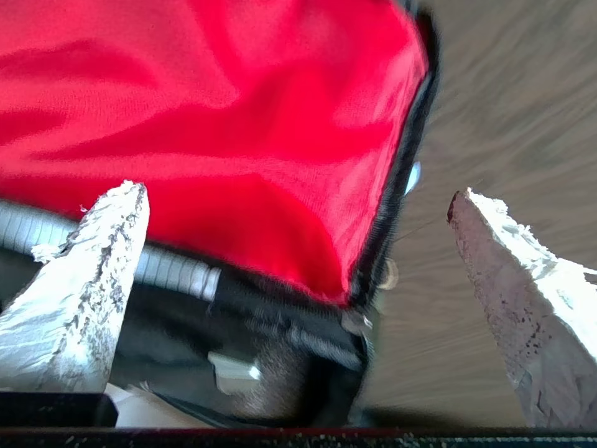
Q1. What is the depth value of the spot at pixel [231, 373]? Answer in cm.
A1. roughly 26.4 centimetres

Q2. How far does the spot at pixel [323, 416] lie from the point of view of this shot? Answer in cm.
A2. roughly 26.5 centimetres

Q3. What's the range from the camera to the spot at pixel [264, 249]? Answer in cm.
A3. roughly 20.4 centimetres

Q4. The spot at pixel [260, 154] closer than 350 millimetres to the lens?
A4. yes

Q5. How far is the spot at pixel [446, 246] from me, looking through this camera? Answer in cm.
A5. roughly 35.7 centimetres

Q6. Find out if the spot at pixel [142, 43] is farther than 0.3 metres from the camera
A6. no

